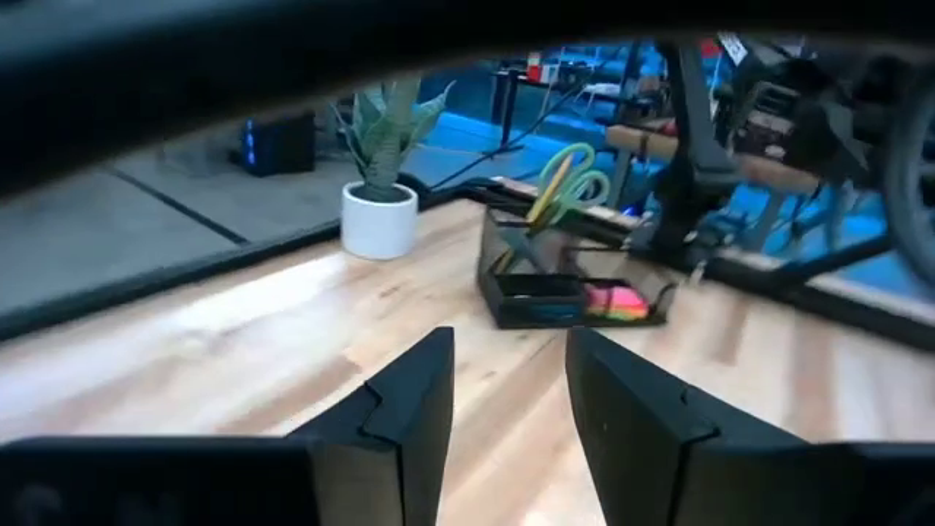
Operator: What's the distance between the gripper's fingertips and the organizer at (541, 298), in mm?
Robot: 398
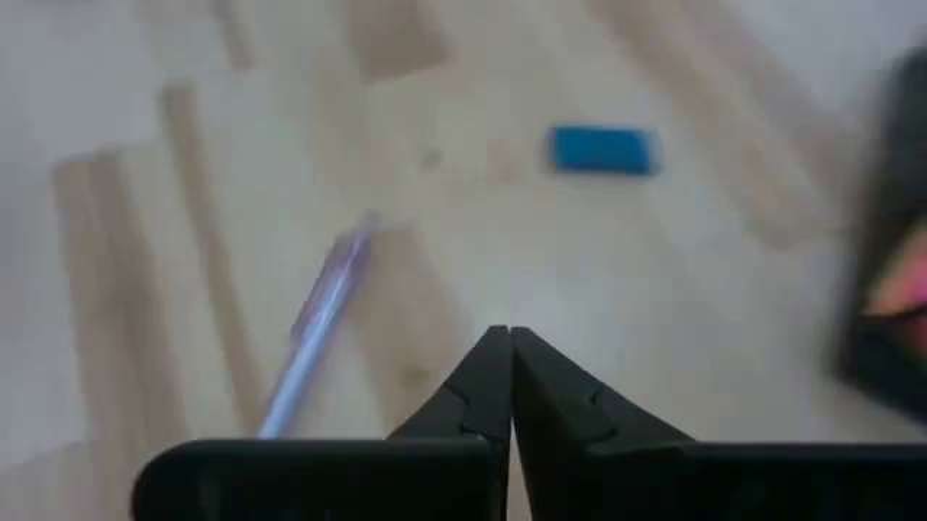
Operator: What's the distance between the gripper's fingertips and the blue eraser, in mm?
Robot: 134
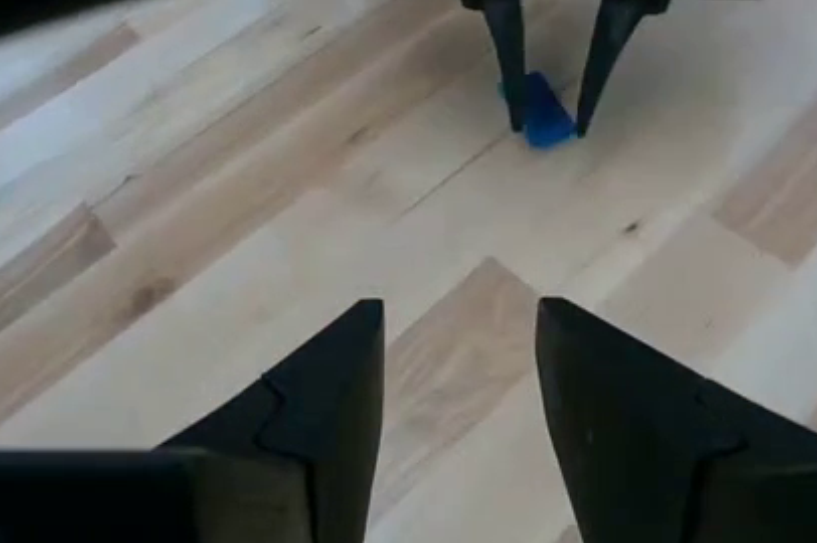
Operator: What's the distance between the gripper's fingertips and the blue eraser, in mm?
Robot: 209
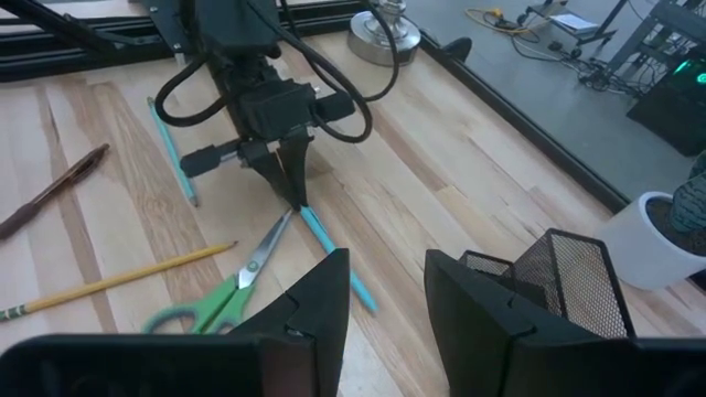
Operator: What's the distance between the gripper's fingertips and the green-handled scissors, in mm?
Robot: 251
